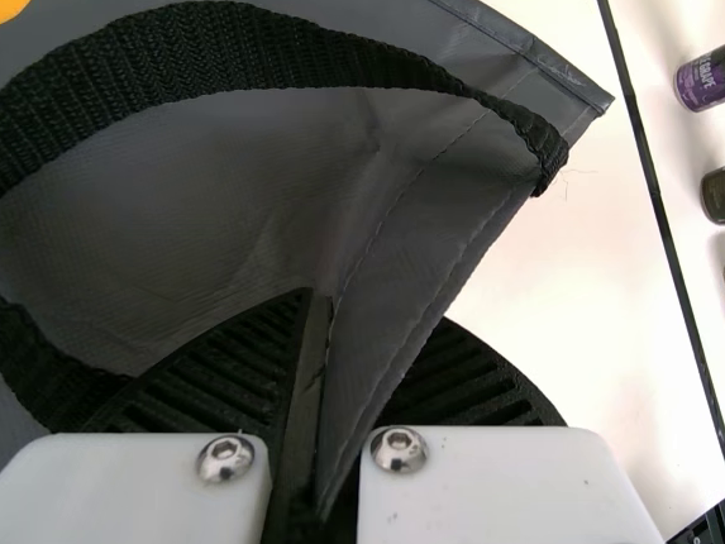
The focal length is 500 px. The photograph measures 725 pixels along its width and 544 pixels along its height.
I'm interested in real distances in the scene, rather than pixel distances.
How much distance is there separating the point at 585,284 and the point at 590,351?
5.7 centimetres

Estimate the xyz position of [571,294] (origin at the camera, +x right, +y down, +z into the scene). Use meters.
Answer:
(0.175, 0.018, 0.408)

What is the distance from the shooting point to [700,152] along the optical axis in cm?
52.4

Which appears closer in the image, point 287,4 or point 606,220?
point 287,4

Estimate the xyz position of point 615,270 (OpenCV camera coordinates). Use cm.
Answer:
(22.8, -0.2, 43.6)

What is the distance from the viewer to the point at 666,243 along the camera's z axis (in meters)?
0.477

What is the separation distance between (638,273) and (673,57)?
10.53 inches

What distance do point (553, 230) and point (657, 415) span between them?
0.650 ft

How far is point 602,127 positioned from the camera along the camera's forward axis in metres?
0.457

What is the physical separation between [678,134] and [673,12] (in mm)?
152

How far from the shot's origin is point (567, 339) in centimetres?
40.0

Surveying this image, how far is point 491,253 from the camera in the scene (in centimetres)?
37.9

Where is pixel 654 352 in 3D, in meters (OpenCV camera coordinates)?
(0.270, 0.074, 0.447)

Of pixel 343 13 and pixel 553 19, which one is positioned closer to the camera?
pixel 343 13

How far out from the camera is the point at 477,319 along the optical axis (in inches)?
14.39

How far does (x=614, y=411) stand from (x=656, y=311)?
0.109 m

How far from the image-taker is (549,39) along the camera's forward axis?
44.4 centimetres

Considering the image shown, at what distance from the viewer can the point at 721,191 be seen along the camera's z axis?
0.491 m

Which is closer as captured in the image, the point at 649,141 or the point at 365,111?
the point at 365,111

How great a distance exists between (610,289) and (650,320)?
0.196ft

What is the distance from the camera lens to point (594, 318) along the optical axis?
417mm
